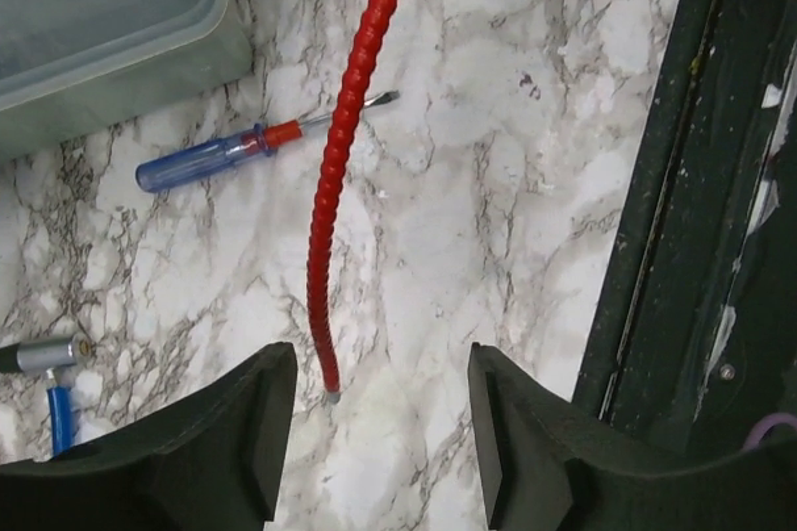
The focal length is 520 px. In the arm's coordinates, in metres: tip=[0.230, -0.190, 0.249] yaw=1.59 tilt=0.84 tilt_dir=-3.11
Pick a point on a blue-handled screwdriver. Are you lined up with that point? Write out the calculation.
Blue-handled screwdriver: at (192, 164)
Where the gripper would land if lowered straight down: (402, 306)
Gap right in the image: about -0.145 m
Gap up in the image: about 0.102 m
Image right, in the arm's axes = (cos(yaw), sin(yaw)) = (cos(1.59), sin(1.59)) = (-0.019, 1.000)
Image up, in the arm's axes = (-sin(yaw), cos(yaw)) = (-1.000, -0.019)
Move = gap right * image right + gap up * image up = -0.145 * (-0.019, 1.000) + 0.102 * (-1.000, -0.019) = (-0.099, -0.147) m
Target = tip + move = (0.230, -0.190) + (-0.099, -0.147) = (0.131, -0.337) m
Distance to move = sqrt((-0.099)^2 + (-0.147)^2) = 0.177 m
Lined up (within 0.02 m)? 0.177 >= 0.02, so no
